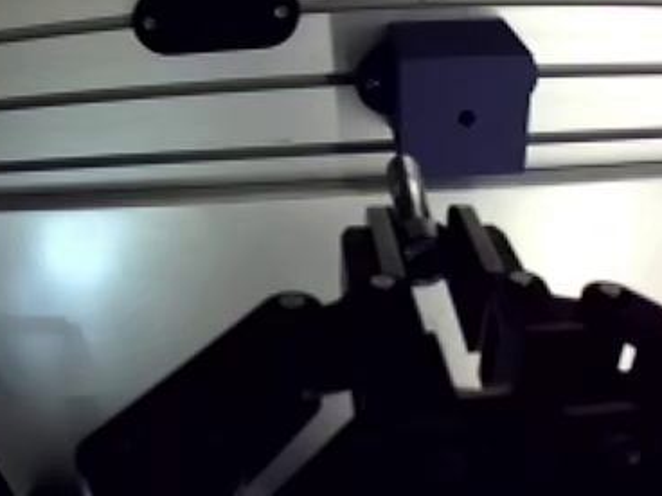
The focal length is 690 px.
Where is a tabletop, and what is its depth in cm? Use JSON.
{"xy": [80, 252], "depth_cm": 50.1}
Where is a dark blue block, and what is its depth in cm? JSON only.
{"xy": [457, 117], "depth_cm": 37.7}
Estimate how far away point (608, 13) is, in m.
0.413
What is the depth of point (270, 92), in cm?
44.9
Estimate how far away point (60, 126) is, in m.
0.464
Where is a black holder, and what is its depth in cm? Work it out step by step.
Pixel: (216, 15)
Opposite edges: (130, 22), (300, 7)
Apparent size = √((300 − 130)² + (22 − 7)²) = 171 px
Real size ≈ 10.5 cm
Depth = focal length × real size ÷ apparent size = 690 × 10.5 ÷ 171 = 42.4 cm
